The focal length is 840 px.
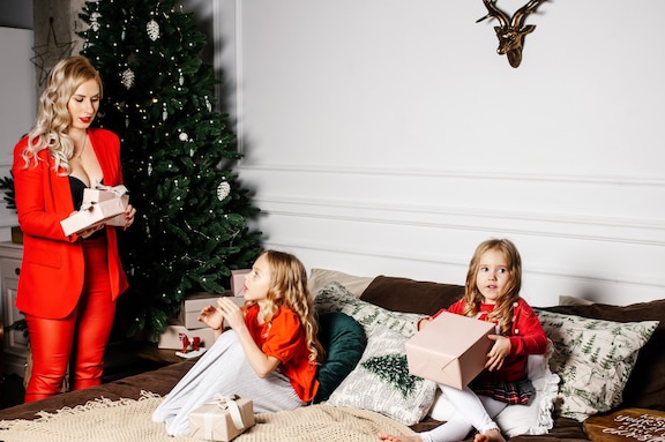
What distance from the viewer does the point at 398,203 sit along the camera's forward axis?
4.14 m

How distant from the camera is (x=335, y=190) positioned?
441cm

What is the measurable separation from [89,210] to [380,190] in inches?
58.1

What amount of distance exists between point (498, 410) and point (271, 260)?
3.17 ft

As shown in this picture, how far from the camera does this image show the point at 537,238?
3.70m

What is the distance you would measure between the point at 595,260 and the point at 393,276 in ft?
3.31

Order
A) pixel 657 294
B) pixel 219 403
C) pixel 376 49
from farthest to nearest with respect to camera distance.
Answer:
pixel 376 49
pixel 657 294
pixel 219 403

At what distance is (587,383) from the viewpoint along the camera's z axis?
9.81ft

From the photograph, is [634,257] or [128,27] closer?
[634,257]

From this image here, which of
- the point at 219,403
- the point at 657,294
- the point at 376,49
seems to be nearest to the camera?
the point at 219,403

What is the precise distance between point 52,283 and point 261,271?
1.06m

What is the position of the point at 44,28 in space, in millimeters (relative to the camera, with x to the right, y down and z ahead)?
(-1846, -1235, 5360)

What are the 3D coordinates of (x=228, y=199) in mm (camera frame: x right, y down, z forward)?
(-544, -114, 4356)

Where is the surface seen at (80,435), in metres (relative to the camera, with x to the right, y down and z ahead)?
(-0.82, 0.70, 2.70)

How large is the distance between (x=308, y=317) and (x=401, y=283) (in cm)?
79

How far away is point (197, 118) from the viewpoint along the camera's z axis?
14.0 feet

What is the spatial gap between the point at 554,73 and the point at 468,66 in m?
0.42

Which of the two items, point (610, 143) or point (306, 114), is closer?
point (610, 143)

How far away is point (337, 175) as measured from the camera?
14.4 ft

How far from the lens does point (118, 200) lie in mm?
3463

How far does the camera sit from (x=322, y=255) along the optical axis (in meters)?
4.49

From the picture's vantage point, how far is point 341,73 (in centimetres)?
434
